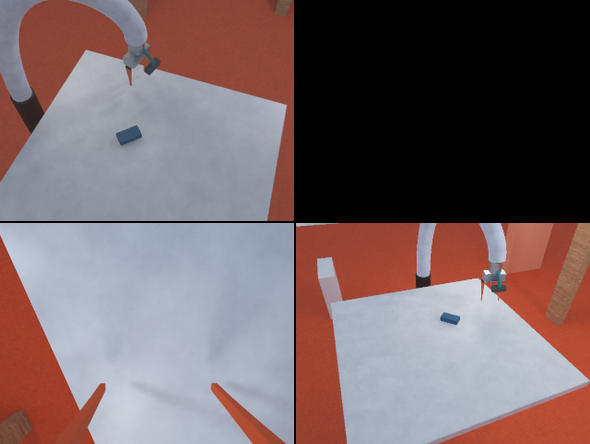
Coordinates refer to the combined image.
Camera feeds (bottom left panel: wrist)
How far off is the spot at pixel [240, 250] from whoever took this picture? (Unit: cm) 9.8 centimeters
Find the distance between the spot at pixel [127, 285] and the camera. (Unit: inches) 4.1 inches
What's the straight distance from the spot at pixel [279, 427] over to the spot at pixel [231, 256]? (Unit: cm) 17.4 centimeters
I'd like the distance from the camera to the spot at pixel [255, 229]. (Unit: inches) 3.8 inches
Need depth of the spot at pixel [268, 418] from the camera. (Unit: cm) 12.8 centimeters
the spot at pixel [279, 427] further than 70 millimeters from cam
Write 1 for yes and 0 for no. 1
